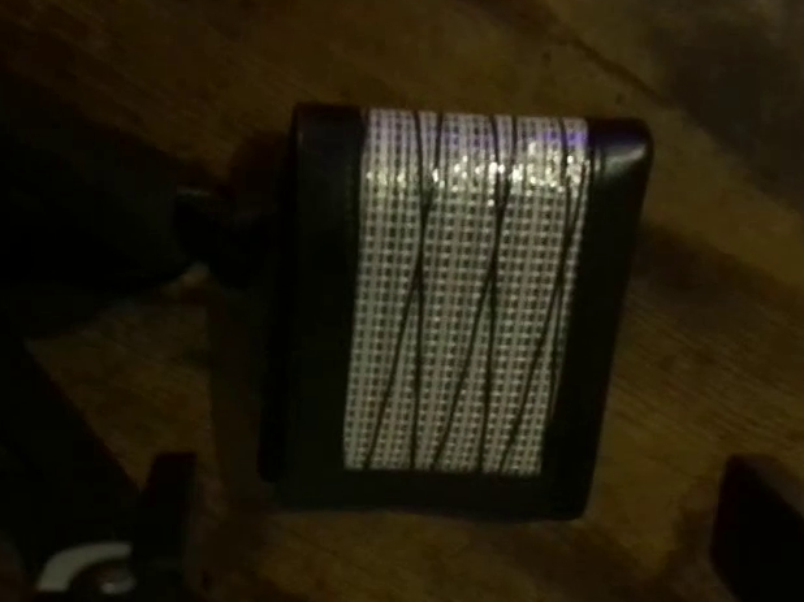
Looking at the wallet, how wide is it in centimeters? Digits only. 9.2
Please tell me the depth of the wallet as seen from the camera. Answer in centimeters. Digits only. 24.8
